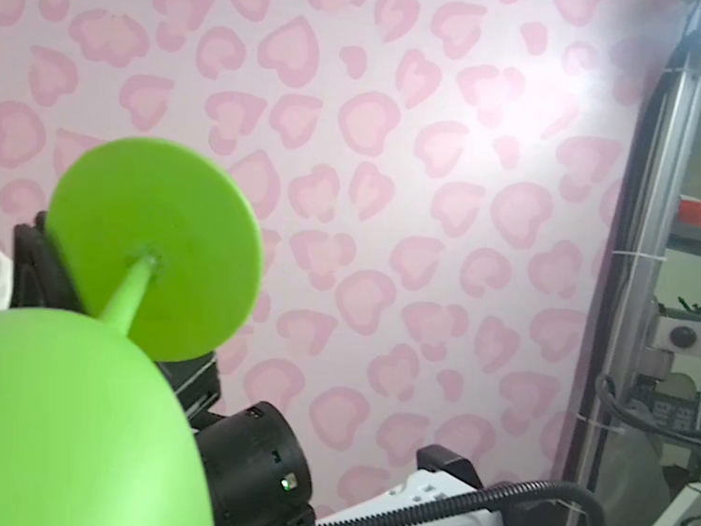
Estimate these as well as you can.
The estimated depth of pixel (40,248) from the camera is 0.19 m.
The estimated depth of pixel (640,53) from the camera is 0.86 m.
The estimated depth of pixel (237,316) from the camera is 0.21 m.
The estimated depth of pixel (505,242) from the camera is 0.83 m.
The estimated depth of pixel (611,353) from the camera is 0.83 m.
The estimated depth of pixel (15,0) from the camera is 0.66 m.
